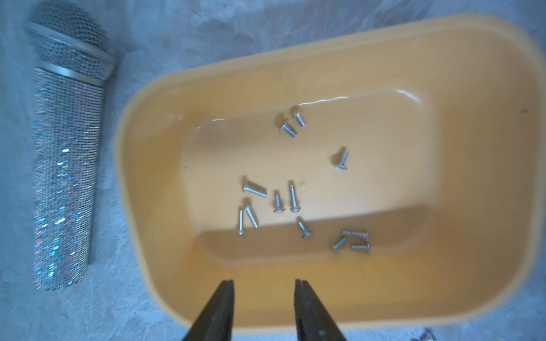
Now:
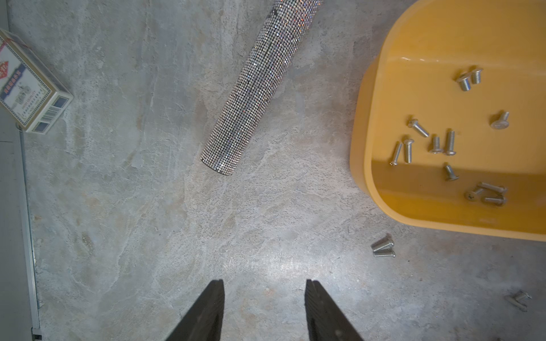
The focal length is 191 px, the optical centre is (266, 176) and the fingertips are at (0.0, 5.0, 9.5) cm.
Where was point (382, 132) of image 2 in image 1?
[219, 202]
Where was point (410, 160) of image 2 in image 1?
[256, 224]
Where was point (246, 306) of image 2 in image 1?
out of view
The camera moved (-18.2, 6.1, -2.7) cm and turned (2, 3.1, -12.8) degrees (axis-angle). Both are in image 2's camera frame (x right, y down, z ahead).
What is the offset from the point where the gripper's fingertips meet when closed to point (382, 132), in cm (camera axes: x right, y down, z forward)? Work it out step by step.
Match in image 1: (219, 202)
Lens distortion: small
With the camera's turn undone = (219, 202) rotated by (-2, -3.1, 12.8) degrees = (202, 197)
Parallax in x = 202 - 382 = -180 px
Pixels from centre = 202 - 266 = -64 px
Depth = (focal length * move right - pixels from centre * move ahead) / parallax = (191 * (-18.2) - (-64) * (-2.7)) / (-180) = (-3476.2 - 172.8) / (-180) = -3649 / (-180) = 20.3 cm
Right of the camera: about 12.3 cm
Down from the camera: about -4.4 cm
Offset = (right, down, depth) - fingertips = (12.3, -4.4, 20.3) - (0.0, 5.0, 9.5) = (12.3, -9.4, 10.8) cm
If I closed now, would that point be between the fingertips? no
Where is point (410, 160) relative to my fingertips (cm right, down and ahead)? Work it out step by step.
Match in image 1: (256, 224)
Lens distortion: small
With the camera's turn undone = (256, 224) rotated by (-2, -3.1, 12.8) degrees = (234, 227)
Parallax in x = 234 - 410 = -176 px
Pixels from centre = 234 - 266 = -32 px
Depth = (focal length * move right - pixels from centre * move ahead) / parallax = (191 * (-18.2) - (-32) * (-2.7)) / (-176) = (-3476.2 - 86.4) / (-176) = -3562.6 / (-176) = 20.2 cm
Right of the camera = (x - centre x) * depth / focal length = (410 - 266) * 20.2 / 191 = 15.2 cm
Down from the camera = (y - centre y) * depth / focal length = (160 - 176) * 20.2 / 191 = -1.7 cm
Offset = (right, down, depth) - fingertips = (15.2, -1.7, 20.2) - (0.0, 5.0, 9.5) = (15.2, -6.7, 10.7) cm
If I closed now, would that point be between the fingertips? no
